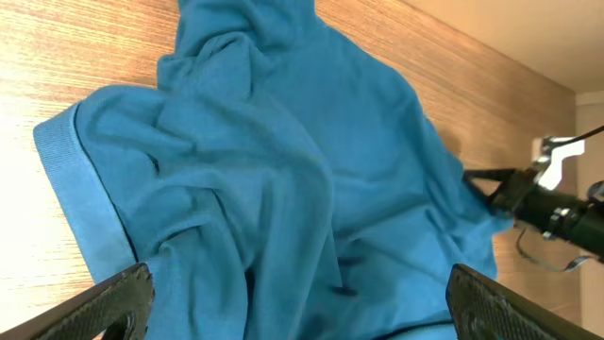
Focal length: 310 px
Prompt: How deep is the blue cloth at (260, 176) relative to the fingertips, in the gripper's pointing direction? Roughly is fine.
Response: 188 mm.

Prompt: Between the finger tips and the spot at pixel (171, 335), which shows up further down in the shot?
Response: The spot at pixel (171, 335).

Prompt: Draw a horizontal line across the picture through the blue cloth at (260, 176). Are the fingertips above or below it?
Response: Below.

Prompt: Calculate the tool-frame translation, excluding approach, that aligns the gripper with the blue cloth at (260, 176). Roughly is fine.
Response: Left 39 mm, then down 60 mm.

